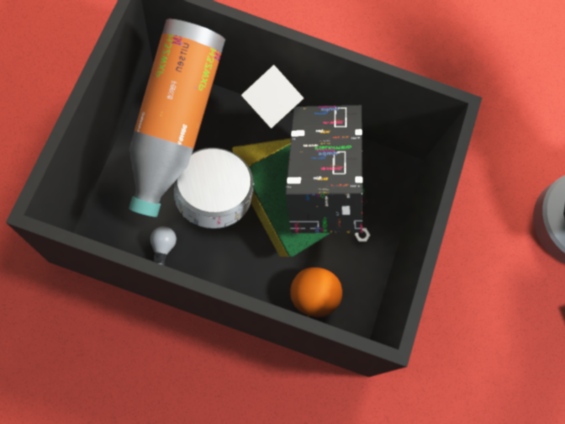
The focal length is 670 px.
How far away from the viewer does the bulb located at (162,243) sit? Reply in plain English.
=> Close to 30.9 inches.
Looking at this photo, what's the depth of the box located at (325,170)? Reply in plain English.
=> 26.3 inches.
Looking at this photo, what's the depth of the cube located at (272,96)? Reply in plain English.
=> Roughly 27.9 inches.
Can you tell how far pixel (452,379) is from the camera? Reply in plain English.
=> Roughly 31.5 inches from the viewpoint.
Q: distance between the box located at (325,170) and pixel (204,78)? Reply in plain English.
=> My estimate is 6.0 inches.
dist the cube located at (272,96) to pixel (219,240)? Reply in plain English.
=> I'd say 8.0 inches.
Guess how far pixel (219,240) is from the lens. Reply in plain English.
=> That's 32.3 inches.
